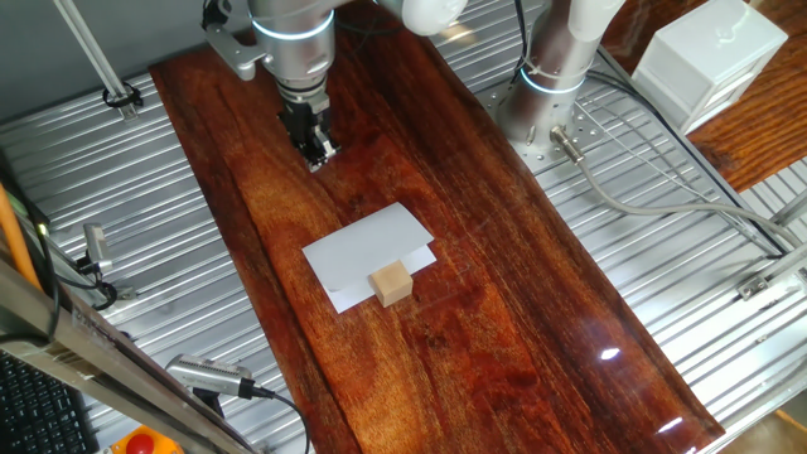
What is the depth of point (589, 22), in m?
0.92
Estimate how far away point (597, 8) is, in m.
0.89
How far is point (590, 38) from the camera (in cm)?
96.8
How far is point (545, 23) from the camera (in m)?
0.98
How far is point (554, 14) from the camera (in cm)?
95.2
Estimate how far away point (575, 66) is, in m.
1.02
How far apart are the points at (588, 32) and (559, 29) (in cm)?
4.6
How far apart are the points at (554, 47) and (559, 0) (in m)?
0.09
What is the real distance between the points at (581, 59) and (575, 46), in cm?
4.4
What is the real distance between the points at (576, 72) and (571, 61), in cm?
3.7
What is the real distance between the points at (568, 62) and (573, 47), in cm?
3.6
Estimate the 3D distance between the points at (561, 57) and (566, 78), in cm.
5.6
